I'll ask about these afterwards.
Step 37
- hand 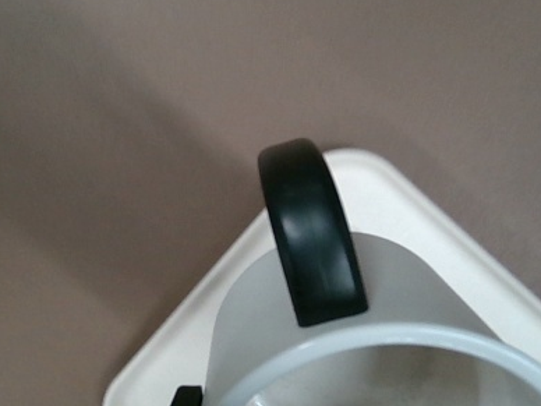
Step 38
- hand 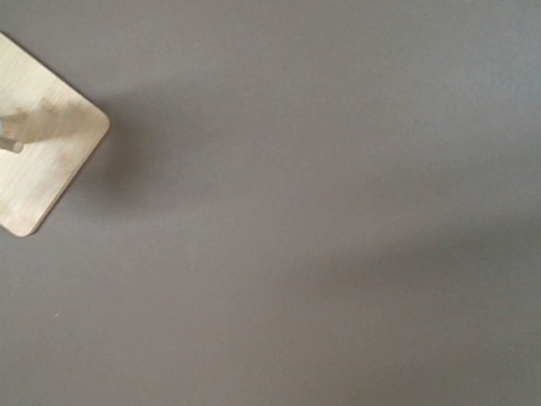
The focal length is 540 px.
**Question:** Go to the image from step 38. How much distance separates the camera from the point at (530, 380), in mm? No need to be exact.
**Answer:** 578 mm

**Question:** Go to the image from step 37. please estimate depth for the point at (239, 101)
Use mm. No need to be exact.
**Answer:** 290 mm

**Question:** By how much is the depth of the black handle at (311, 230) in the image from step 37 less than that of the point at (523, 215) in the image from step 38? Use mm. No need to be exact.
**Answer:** 458 mm

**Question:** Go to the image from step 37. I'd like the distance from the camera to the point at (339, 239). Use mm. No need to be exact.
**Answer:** 113 mm

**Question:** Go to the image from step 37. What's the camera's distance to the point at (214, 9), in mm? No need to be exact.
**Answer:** 284 mm

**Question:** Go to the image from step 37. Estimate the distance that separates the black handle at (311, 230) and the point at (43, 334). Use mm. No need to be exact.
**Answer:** 244 mm

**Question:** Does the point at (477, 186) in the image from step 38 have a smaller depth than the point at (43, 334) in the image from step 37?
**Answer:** nope

